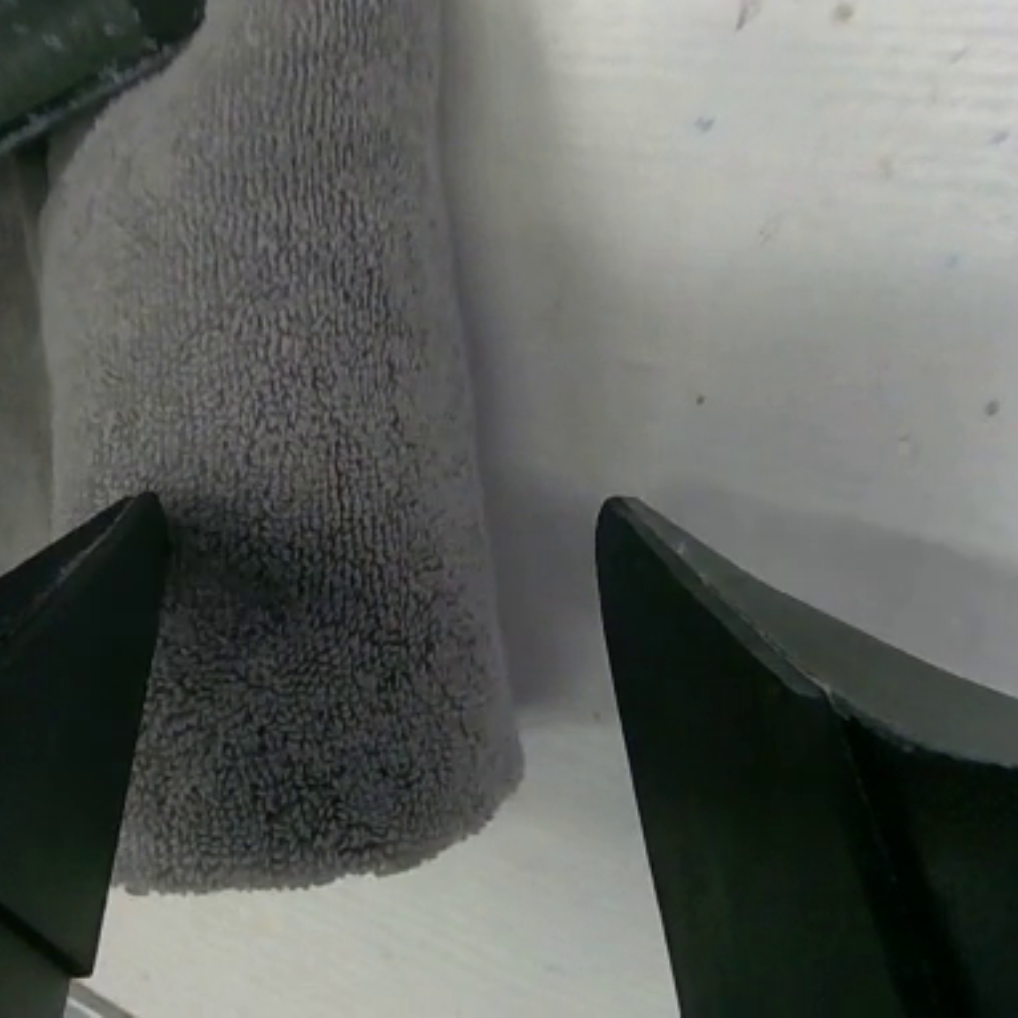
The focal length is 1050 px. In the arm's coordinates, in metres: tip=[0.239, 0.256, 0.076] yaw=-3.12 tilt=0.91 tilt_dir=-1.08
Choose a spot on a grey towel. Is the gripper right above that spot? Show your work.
Grey towel: pixel (245, 285)
Spot straight below the gripper: (436, 501)
Offset right in the image ≈ -0.027 m
Offset up in the image ≈ 0.035 m
Image right, in the arm's axes = (cos(yaw), sin(yaw)) = (cos(-3.12), sin(-3.12)) = (-1.000, -0.022)
Image up, in the arm's axes = (-sin(yaw), cos(yaw)) = (0.022, -1.000)
Move = offset right * image right + offset up * image up = -0.027 * (-1.000, -0.022) + 0.035 * (0.022, -1.000) = (0.028, -0.034) m
Target = tip + move = (0.239, 0.256) + (0.028, -0.034) = (0.267, 0.222) m
Distance to move = sqrt(0.028^2 + (-0.034)^2) = 0.044 m
Lined up (within 0.02 m)? 0.044 >= 0.02, so no
